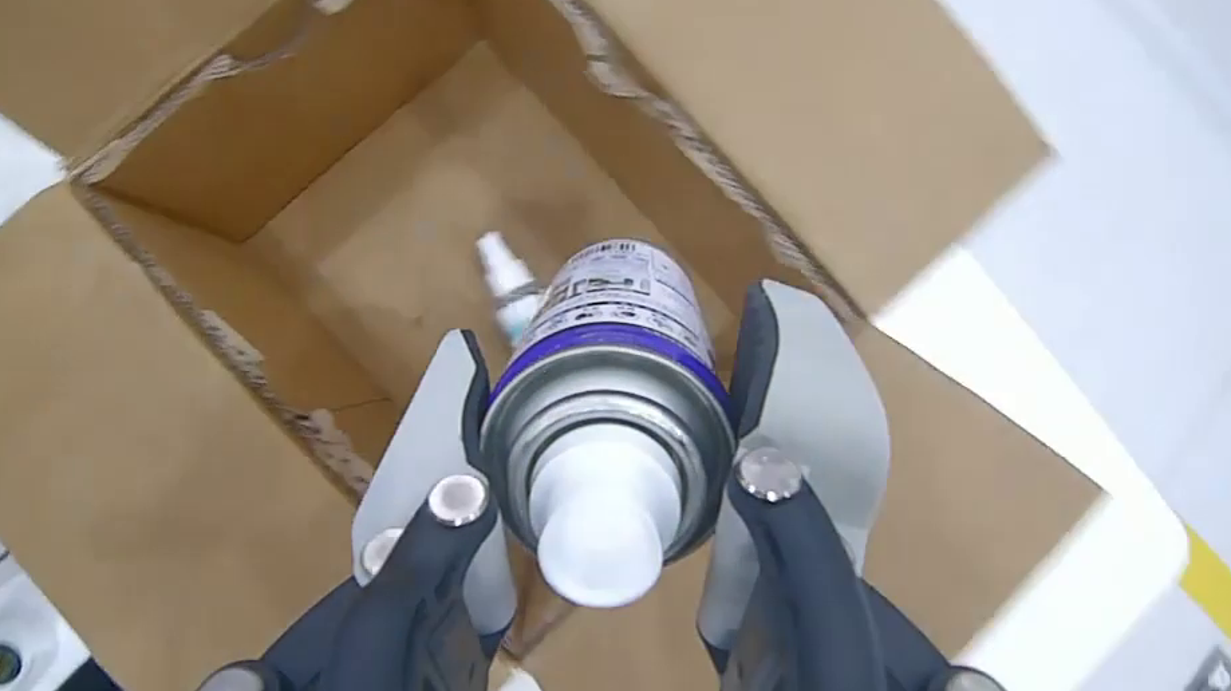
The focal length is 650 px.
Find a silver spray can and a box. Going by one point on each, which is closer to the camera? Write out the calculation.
Silver spray can: pixel (606, 441), depth ≈ 9.9 cm
Box: pixel (303, 48), depth ≈ 33.4 cm
Depths: 9.9 < 33.4
Answer: silver spray can
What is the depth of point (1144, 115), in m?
1.22
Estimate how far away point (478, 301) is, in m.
0.45
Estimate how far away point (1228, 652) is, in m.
1.16
